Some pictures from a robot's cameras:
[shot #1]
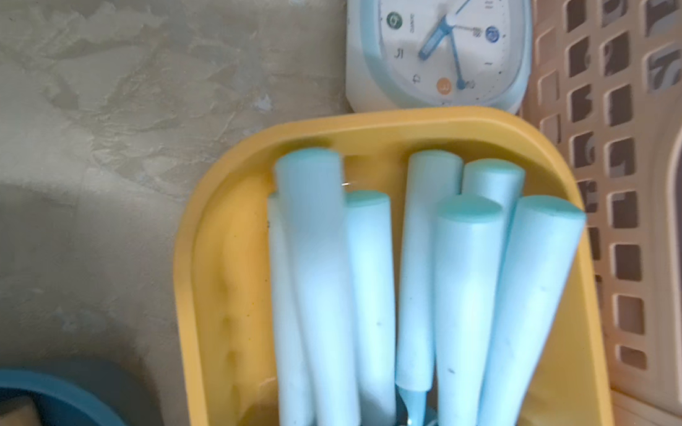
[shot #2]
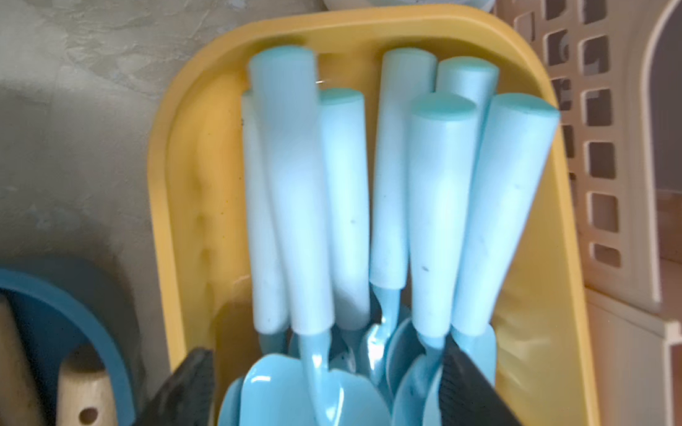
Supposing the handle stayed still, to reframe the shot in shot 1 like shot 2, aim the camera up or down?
down

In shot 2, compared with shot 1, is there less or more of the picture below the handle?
more

